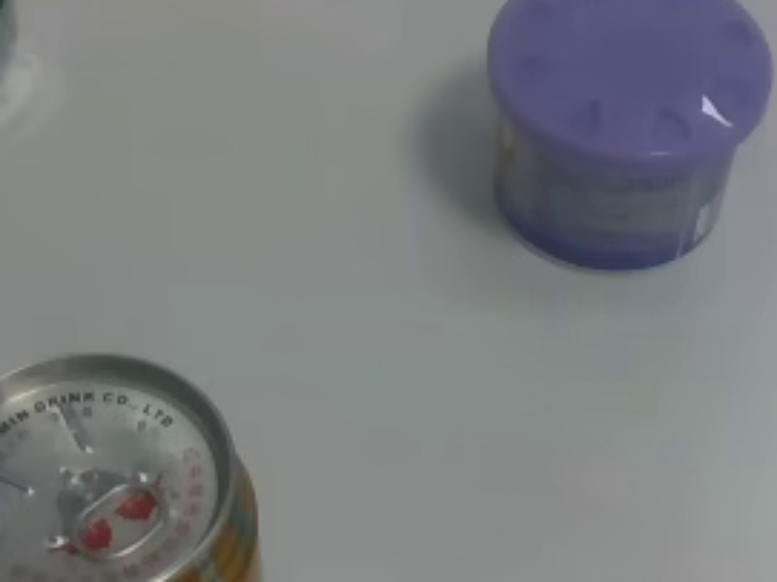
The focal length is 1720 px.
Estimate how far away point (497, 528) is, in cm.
43.4
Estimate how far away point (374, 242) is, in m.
0.490
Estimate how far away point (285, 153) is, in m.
0.510
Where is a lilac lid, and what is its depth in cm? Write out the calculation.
Location: (626, 64)
Edges: (488, 65), (769, 65)
Span in pixels = 769 - 488 = 281 px
Actual span ≈ 7.5 cm
Depth = focal length · actual span / span in pixels = 1720 · 7.5 / 281 = 45.9 cm
